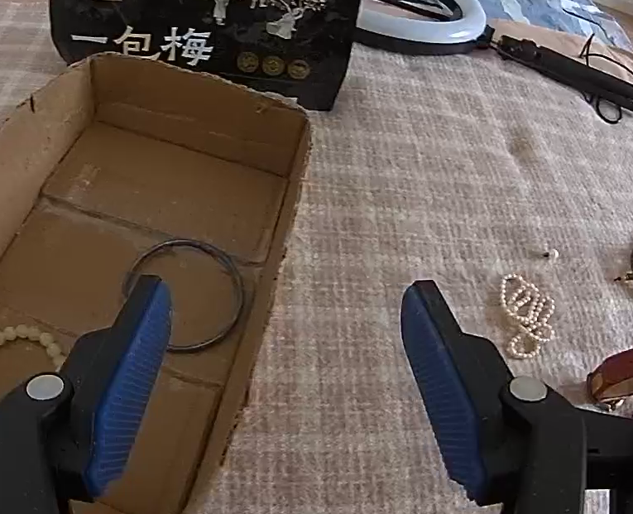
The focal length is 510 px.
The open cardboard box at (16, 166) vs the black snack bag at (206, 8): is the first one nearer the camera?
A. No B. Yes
B. Yes
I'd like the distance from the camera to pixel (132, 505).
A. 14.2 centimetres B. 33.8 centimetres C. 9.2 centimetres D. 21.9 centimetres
D. 21.9 centimetres
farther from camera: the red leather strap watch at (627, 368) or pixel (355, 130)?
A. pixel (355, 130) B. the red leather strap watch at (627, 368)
A. pixel (355, 130)
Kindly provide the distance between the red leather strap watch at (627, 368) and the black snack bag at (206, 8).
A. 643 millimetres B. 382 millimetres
B. 382 millimetres
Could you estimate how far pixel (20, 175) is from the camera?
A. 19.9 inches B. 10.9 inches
B. 10.9 inches
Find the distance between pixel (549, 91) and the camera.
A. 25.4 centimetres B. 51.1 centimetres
B. 51.1 centimetres
